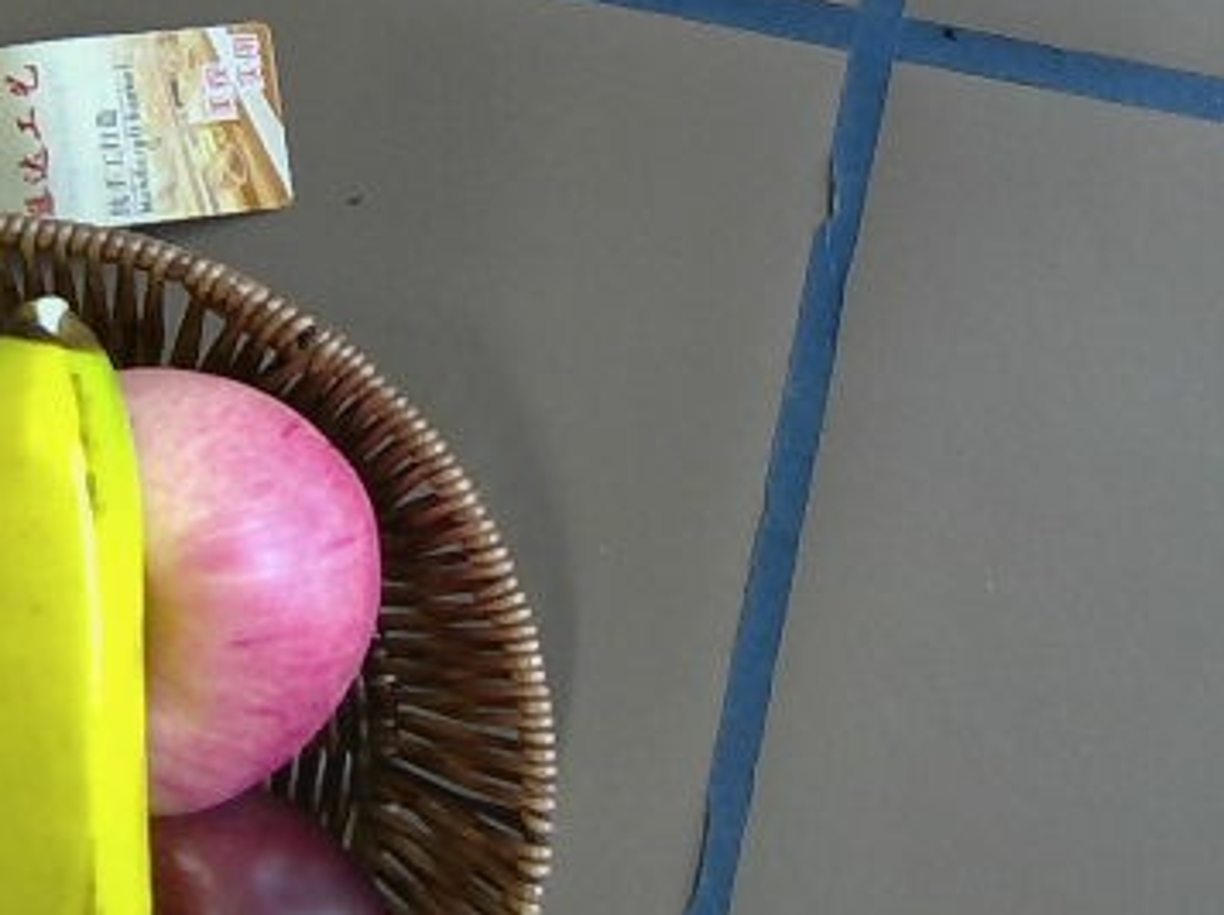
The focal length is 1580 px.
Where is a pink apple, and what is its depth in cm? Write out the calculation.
Location: (265, 560)
Opposite edges: (244, 384), (272, 774)
Apparent span = √((272 - 244)² + (774 - 384)²) = 391 px
True span ≈ 7.3 cm
Distance from the camera = focal length × true span / apparent span = 1580 × 7.3 / 391 = 29.5 cm
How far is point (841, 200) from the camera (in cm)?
36.3
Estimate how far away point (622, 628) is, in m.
0.362
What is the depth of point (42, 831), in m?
0.243
